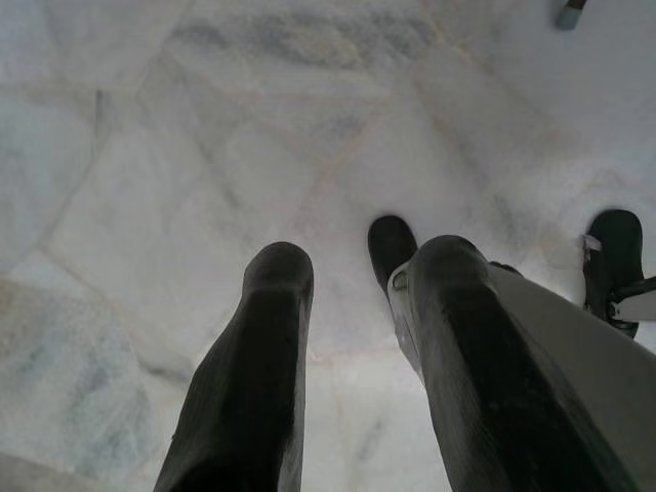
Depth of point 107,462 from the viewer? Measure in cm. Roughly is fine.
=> about 64 cm
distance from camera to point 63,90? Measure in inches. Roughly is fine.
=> about 23 in
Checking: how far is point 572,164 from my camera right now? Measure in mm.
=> about 549 mm
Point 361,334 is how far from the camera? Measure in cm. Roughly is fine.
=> about 59 cm
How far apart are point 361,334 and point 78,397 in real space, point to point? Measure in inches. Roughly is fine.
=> about 17 in
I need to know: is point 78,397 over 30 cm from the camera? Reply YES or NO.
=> YES
